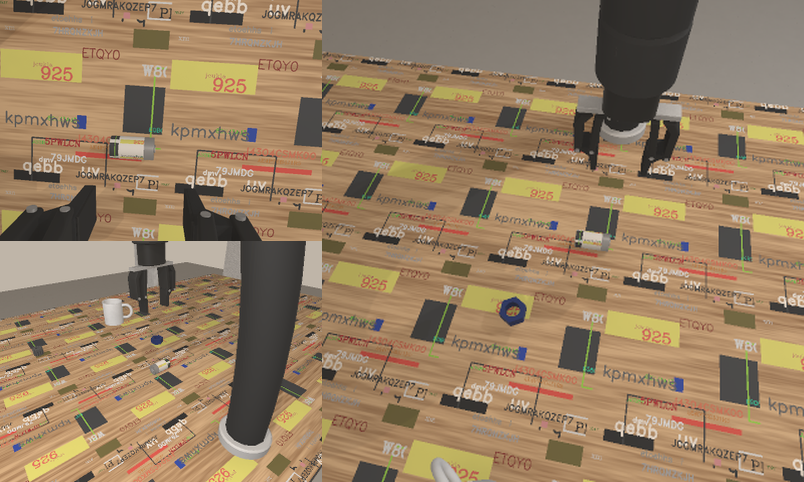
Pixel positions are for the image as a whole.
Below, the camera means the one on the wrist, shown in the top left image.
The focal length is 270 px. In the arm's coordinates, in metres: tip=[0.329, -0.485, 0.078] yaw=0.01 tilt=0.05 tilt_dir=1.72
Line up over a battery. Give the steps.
Battery: pixel (132, 147)
Where the gripper would land: (150, 145)
Error right in the picture ≈ -0.019 m
Error up in the picture ≈ -0.004 m
Picture right, in the arm's axes = (cos(yaw), sin(yaw)) = (cos(0.01), sin(0.01)) = (1.000, 0.010)
Picture up, in the arm's axes = (-sin(yaw), cos(yaw)) = (-0.010, 1.000)
Move = error right × picture right + error up × picture up = -0.019 × (1.000, 0.010) + (-0.004) × (-0.010, 1.000) = (-0.019, -0.004) m
Goal = tip + move = (0.329, -0.485) + (-0.019, -0.004) = (0.310, -0.489) m
Distance to move = √((-0.019)² + (-0.004)²) = 0.019 m
Lined up to begin with (within 0.02 m)? 0.019 < 0.02, so yes
